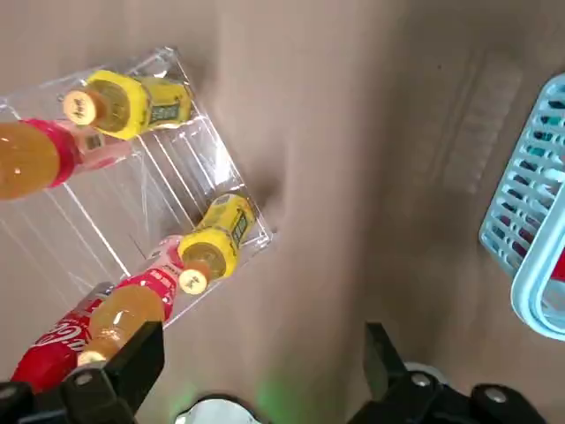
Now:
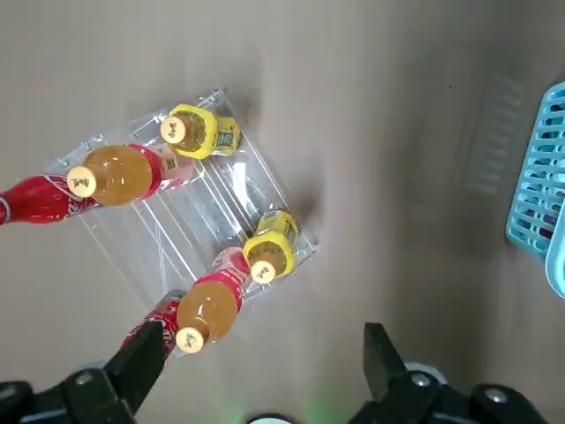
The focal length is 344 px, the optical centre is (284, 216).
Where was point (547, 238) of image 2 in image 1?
[520, 256]
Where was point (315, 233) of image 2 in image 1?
[274, 220]
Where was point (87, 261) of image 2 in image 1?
[22, 232]
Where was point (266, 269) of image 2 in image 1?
[196, 279]
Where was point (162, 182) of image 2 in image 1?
[80, 165]
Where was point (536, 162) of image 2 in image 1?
[522, 163]
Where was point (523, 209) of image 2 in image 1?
[499, 215]
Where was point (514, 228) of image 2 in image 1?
[487, 233]
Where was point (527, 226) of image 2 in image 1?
[501, 235]
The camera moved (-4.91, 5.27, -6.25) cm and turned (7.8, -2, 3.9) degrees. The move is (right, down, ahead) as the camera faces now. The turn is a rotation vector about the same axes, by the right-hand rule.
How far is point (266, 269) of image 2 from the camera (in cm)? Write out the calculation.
In image 1: (196, 279)
Lens distortion: small
Corrected for the turn = (196, 279) rotated by (-7.8, 2, -3.9) degrees = (212, 334)
Parallax in y = 334 - 269 = 65 px
Pixels from centre = 334 - 216 = 118 px
Depth = (focal length * move down - pixels from centre * move ahead) / parallax = (344 * 5.27 - 118 * (-6.25)) / 65 = (1812.88 - (-737.5)) / 65 = 2550.38 / 65 = 39.2 cm
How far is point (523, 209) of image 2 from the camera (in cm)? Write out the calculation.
In image 1: (499, 215)
Lens distortion: small
Corrected for the turn = (499, 215) rotated by (-7.8, 2, -3.9) degrees = (518, 247)
Parallax in y = 247 - 209 = 38 px
Pixels from centre = 247 - 216 = 31 px
Depth = (focal length * move down - pixels from centre * move ahead) / parallax = (344 * 5.27 - 31 * (-6.25)) / 38 = (1812.88 - (-193.75)) / 38 = 2006.63 / 38 = 52.8 cm
